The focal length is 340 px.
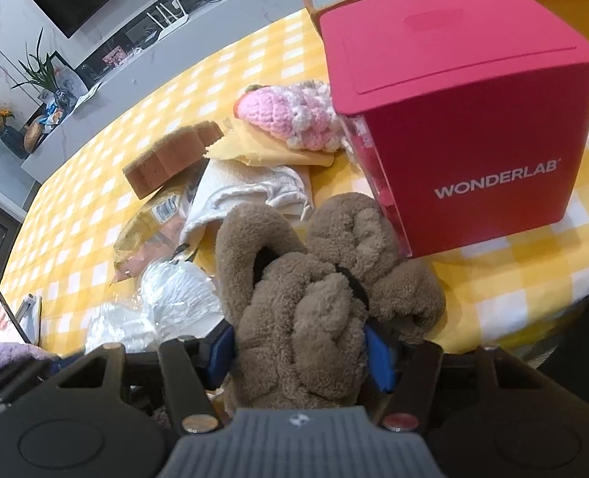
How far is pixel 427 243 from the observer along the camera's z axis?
18.5 centimetres

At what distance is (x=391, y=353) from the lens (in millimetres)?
96

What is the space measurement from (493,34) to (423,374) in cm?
13.3

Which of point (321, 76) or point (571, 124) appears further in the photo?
point (321, 76)

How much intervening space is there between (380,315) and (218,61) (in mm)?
542

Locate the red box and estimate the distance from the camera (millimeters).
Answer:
(467, 119), 112 millimeters

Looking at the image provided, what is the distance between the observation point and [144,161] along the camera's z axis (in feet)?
0.851

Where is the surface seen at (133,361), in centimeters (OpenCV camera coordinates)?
(-4.5, 3.4, 8.4)

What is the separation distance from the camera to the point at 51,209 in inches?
22.69

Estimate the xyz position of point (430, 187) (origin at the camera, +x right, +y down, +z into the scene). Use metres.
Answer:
(0.061, -0.024, 0.145)

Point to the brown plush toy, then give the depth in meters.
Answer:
(307, 301), 0.119 meters

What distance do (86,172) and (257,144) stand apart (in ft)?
1.645

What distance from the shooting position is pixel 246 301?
0.125m

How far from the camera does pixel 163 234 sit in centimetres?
28.4

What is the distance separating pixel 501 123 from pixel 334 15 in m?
0.119

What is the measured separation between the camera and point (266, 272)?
0.131m

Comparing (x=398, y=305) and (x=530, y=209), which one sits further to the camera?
(x=530, y=209)

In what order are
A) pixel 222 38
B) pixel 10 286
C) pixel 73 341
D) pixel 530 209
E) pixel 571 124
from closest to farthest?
1. pixel 571 124
2. pixel 530 209
3. pixel 73 341
4. pixel 10 286
5. pixel 222 38

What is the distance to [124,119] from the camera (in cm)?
60.9
